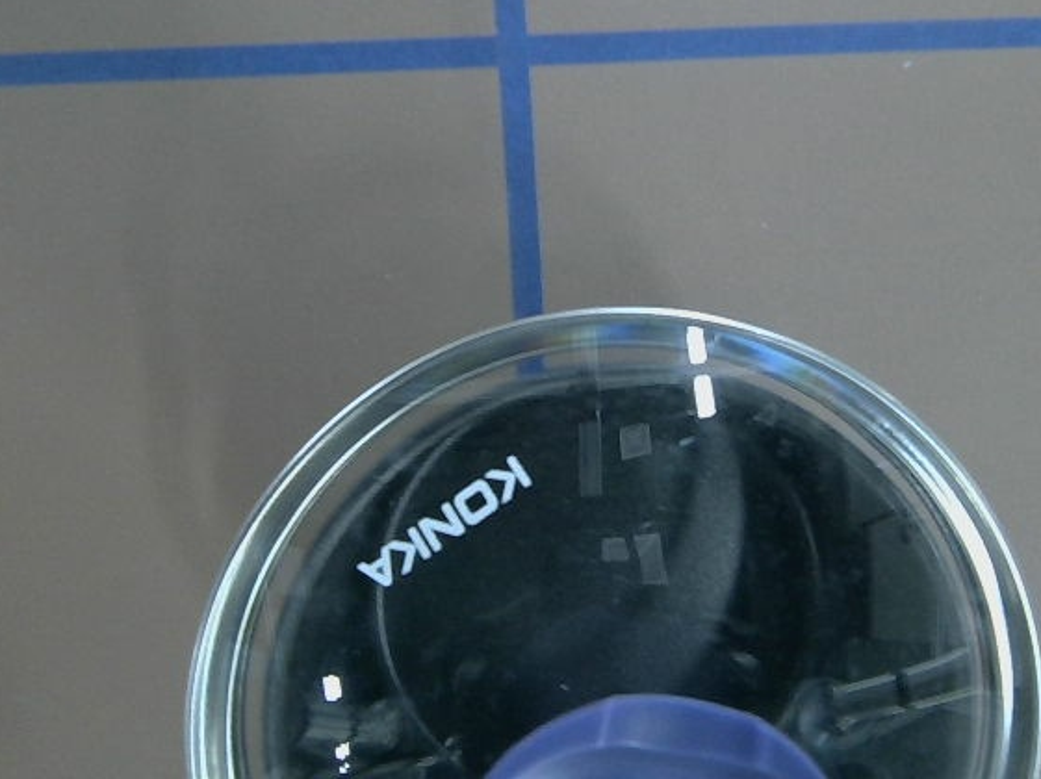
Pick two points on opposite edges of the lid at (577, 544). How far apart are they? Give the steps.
Physical size ≈ 18.7 cm
Endpoints: (238, 544), (1002, 544)
Apparent size = 1002 - 238 = 764 px
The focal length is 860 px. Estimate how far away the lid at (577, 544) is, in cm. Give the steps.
Distance = focal length * physical size / apparent size = 860 * 18.7 / 764 = 21.0 cm
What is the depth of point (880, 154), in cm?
29.7
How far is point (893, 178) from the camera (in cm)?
29.8
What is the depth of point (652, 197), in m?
0.29
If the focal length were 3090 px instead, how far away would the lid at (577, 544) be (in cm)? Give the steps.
Distance = focal length * physical size / apparent size = 3090 * 18.7 / 764 = 75.6 cm
